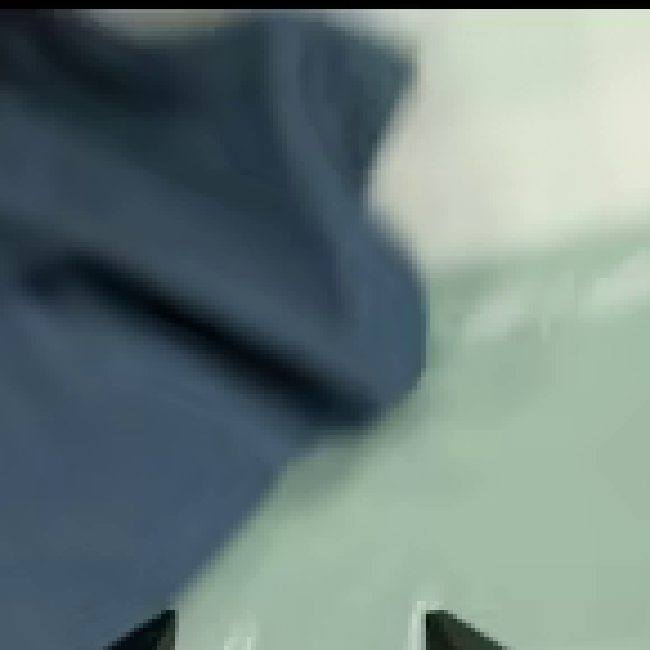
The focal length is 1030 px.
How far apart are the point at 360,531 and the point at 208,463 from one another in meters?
0.058

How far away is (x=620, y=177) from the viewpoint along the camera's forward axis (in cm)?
30.0

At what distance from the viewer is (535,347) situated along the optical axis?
0.312 m

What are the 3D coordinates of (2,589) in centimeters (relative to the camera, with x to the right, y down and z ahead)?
(-12.4, 10.2, 38.4)

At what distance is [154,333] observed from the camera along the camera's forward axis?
0.349 metres

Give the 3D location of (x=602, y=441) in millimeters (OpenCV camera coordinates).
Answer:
(83, 35, 309)

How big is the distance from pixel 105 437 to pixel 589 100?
0.642 feet

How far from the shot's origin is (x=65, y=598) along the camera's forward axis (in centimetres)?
37.9

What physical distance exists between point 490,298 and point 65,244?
0.142 meters

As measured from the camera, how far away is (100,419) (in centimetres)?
36.4

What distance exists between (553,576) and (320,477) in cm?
8.1

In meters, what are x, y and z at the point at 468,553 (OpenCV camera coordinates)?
(0.046, 0.073, 0.326)

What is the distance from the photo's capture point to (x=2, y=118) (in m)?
0.348

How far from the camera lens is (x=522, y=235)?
30.9 cm

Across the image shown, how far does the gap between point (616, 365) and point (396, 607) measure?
0.107 metres

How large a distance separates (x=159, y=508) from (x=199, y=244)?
0.096m

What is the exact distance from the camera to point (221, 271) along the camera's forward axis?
0.335 metres

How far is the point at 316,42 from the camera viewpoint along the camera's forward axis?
314 millimetres
